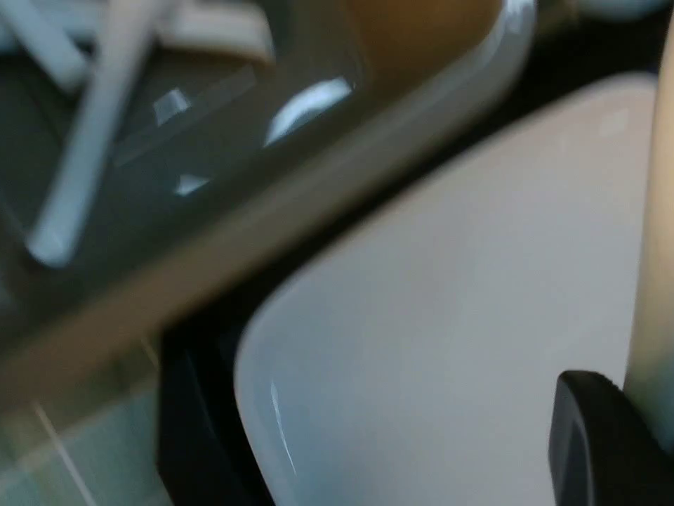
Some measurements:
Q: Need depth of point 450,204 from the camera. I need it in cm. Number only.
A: 27.7
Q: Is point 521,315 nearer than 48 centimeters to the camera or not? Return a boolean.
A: True
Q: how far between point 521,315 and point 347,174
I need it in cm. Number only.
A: 13.8
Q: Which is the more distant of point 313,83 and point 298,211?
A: point 313,83
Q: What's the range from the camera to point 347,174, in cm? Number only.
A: 19.0
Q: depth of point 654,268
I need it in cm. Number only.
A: 9.1
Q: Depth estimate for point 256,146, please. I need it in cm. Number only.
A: 26.8
